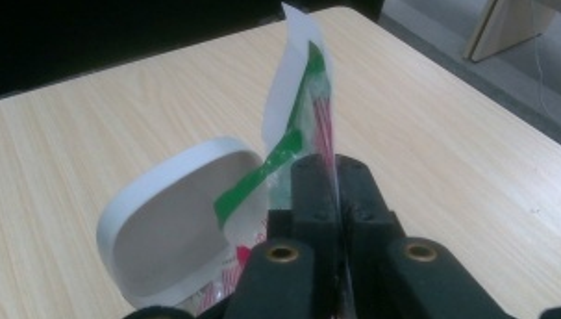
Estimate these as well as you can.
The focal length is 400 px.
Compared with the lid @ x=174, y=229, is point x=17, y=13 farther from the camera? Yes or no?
Yes

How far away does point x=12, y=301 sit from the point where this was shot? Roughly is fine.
288 mm

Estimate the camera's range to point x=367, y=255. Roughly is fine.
78 mm

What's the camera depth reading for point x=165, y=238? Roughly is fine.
158 mm

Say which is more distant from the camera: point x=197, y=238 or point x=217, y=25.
Point x=217, y=25

